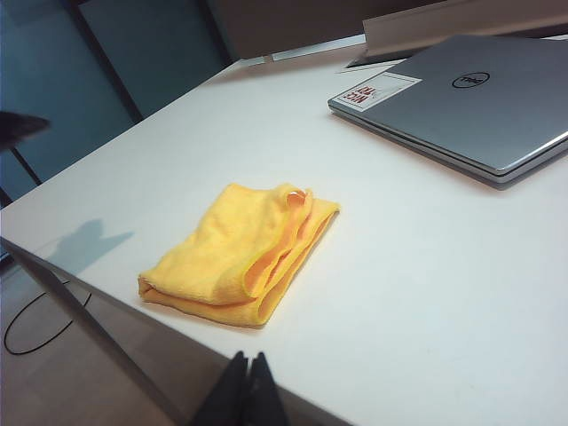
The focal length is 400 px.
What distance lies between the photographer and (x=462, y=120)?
1.294 ft

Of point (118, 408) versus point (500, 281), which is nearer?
point (500, 281)

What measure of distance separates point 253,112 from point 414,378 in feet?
1.950

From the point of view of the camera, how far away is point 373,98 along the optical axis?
0.527 meters

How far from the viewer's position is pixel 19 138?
0.371m

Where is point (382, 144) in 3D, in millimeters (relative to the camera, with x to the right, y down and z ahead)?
(106, -76, 456)

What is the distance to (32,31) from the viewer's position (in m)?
2.181

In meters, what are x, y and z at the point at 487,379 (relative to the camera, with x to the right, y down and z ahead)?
(0.102, 0.086, 0.208)

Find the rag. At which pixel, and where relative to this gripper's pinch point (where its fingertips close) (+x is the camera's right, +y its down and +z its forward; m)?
(240, 251), offset (-0.034, -0.002, 0.257)

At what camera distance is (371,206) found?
367mm

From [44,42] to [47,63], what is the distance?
4.42 inches

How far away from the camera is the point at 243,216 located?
402 millimetres

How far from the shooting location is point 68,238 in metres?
0.567

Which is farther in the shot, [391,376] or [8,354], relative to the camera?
[8,354]

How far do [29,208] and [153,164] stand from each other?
26.5 cm

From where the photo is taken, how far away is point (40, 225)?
0.652 metres

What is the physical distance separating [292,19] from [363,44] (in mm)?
180

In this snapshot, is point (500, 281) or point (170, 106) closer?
point (500, 281)

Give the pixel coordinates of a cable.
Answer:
[35, 324]
